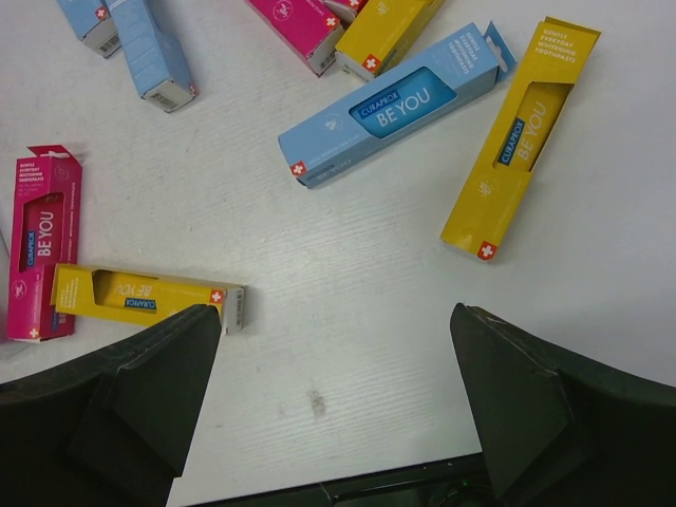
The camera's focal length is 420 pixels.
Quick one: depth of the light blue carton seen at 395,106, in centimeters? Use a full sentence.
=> The estimated depth of the light blue carton seen at 395,106 from the camera is 29.2 cm.
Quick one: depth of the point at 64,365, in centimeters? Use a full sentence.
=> The estimated depth of the point at 64,365 from the camera is 8.8 cm.
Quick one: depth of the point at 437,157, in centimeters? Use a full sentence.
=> The estimated depth of the point at 437,157 from the camera is 30.7 cm.
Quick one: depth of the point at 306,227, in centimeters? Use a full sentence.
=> The estimated depth of the point at 306,227 from the camera is 32.8 cm.
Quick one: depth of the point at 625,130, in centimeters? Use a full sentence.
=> The estimated depth of the point at 625,130 from the camera is 27.7 cm.
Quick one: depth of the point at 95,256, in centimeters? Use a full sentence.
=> The estimated depth of the point at 95,256 from the camera is 37.6 cm.
